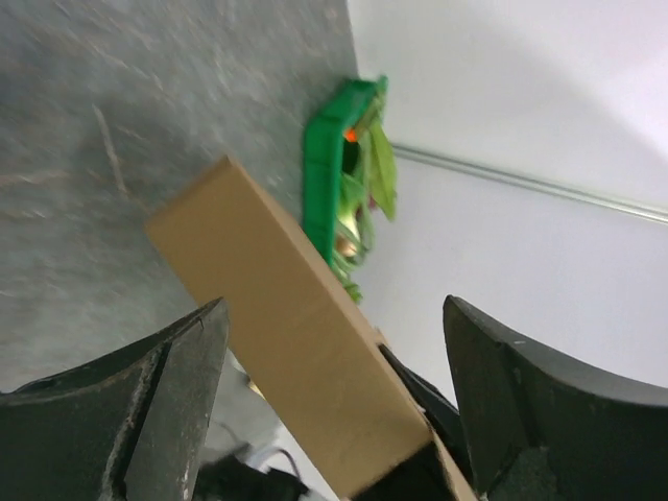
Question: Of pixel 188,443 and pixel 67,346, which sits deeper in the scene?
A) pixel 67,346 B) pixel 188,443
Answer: A)

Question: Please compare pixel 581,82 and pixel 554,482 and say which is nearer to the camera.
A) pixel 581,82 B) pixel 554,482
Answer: B)

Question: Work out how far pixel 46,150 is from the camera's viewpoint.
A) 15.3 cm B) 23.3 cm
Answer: B)

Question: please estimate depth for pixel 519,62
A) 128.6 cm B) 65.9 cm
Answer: B)

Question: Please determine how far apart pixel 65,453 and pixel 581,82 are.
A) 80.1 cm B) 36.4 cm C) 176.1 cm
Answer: A)

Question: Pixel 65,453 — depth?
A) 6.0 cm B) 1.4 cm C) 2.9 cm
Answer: A)

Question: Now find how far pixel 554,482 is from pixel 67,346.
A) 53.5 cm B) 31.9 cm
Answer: B)

